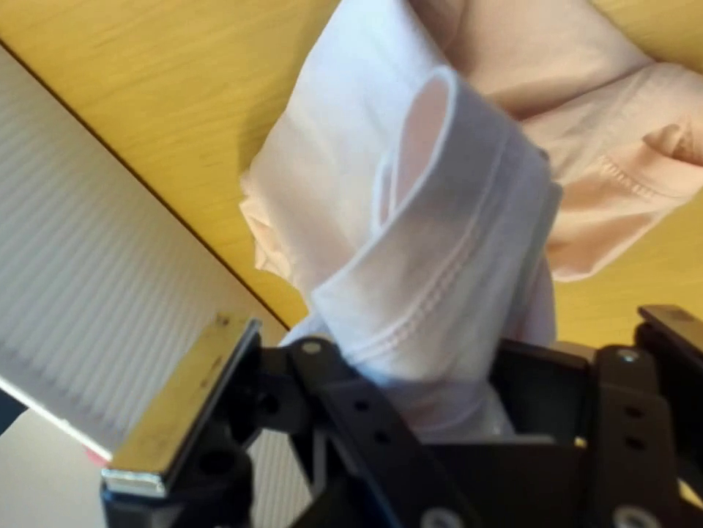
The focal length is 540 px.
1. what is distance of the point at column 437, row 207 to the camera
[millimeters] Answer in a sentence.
The camera is separated from the point at column 437, row 207 by 123 mm.
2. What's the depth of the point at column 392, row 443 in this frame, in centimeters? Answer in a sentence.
The distance from the camera to the point at column 392, row 443 is 8.7 cm.
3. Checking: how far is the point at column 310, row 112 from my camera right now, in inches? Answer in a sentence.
Measured from the camera, the point at column 310, row 112 is 10.8 in away.
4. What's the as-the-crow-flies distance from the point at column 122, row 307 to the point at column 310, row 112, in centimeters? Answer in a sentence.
A straight line from the point at column 122, row 307 to the point at column 310, row 112 would be 13.7 cm long.
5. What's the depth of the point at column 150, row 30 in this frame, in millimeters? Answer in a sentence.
The range from the camera to the point at column 150, row 30 is 268 mm.
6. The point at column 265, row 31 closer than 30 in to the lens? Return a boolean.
True
